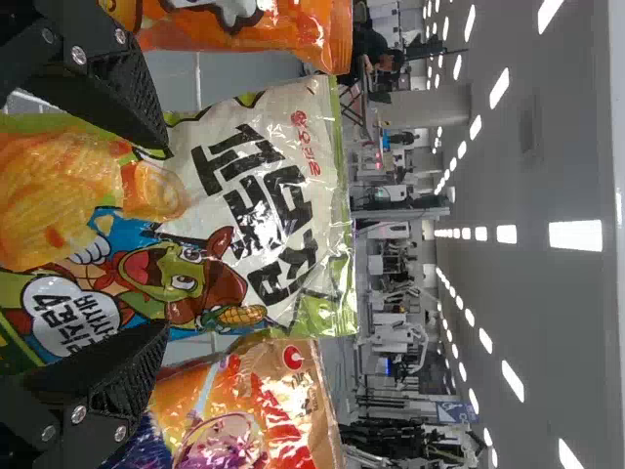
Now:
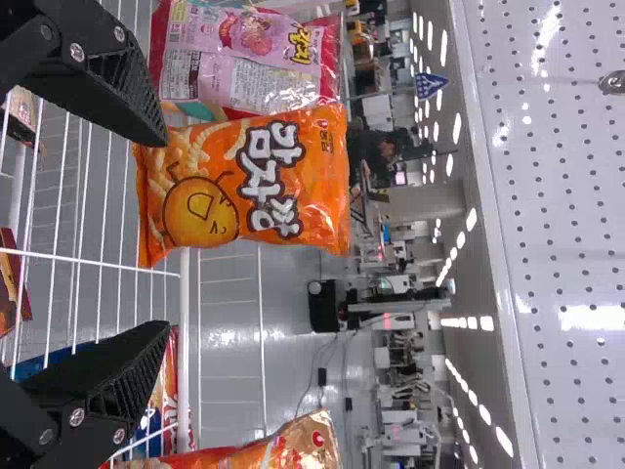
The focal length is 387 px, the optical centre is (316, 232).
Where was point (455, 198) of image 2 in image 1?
[460, 105]
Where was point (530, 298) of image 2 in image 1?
out of view
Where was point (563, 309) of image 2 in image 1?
out of view
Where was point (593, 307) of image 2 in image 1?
out of view
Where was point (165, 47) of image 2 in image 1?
out of view
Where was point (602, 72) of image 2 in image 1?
out of view
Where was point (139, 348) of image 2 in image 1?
on the gripper
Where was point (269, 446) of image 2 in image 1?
[213, 368]
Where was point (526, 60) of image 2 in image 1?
out of view
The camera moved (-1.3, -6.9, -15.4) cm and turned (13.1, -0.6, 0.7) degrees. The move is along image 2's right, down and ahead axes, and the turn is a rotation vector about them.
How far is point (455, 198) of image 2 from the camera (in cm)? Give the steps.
Match in image 1: (460, 105)
Lens distortion: small
With the camera's turn undone = (460, 105) rotated by (-13.1, 0.6, -0.7) degrees = (457, 196)
Disparity in x = 457 − 455 = 2 px, too small to triangulate
Estimated depth ≈ 622.4 cm
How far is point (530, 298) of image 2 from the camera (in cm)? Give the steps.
Match in image 1: out of view, so can't triangulate
Estimated depth ≈ 35.9 cm
